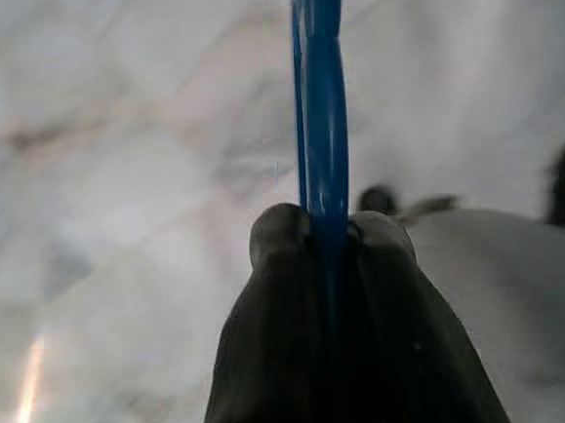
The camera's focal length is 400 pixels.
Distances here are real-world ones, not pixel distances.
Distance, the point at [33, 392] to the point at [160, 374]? Measured in 3D, the distance from the point at [33, 392] to the point at [160, 374] is 0.292 m.
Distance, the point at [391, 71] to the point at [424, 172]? Measured in 3D, the distance from the point at [391, 71] to the point at [424, 172] is 0.157 m.
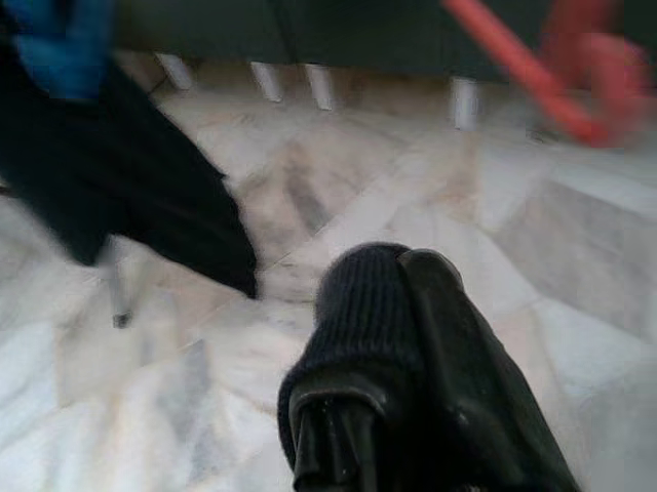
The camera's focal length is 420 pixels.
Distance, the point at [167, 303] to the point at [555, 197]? Measured in 3D, the distance from the point at [167, 303] to the point at [555, 197] is 0.876 m.
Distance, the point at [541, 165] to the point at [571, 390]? Measured in 3D, the distance from the point at [541, 165] to the point at [571, 390] is 0.486 m.
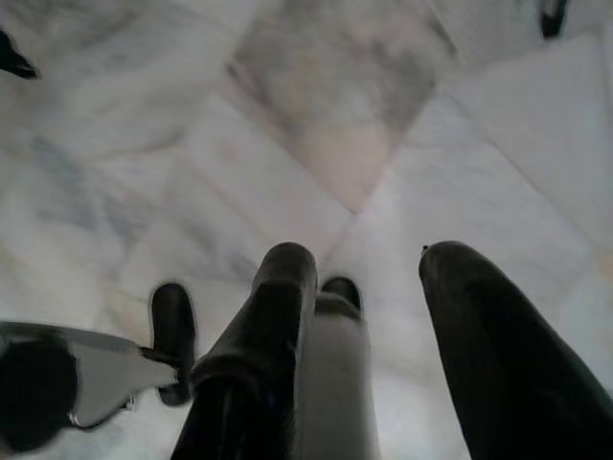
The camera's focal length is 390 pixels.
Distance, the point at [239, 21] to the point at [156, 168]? Measured in 3D, the distance from the point at [239, 21] to the point at [156, 168] is 0.278 m.
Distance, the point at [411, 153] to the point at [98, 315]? Measured in 3D, the distance from the point at [411, 153] to the point at [98, 315] is 0.577 m.
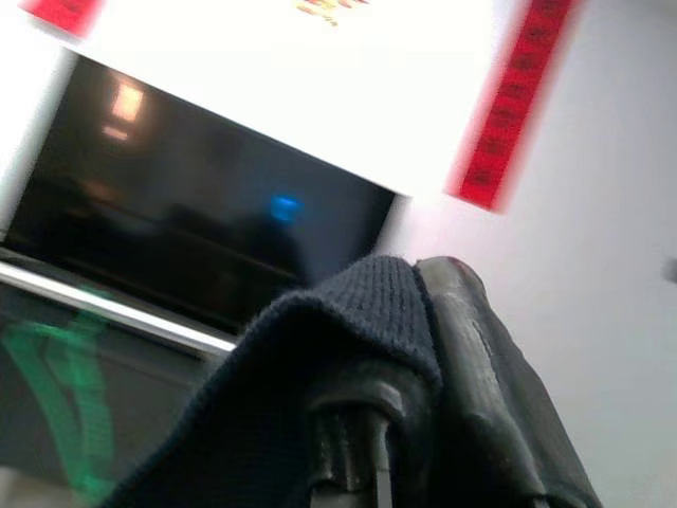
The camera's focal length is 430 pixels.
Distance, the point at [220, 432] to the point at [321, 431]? Measured in 3D, the distance from the point at [220, 432] to the point at [321, 431] is 0.017 m.
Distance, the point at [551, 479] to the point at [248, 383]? Measured in 3D, the distance from the point at [551, 479] to the point at [248, 383] is 0.047 m.
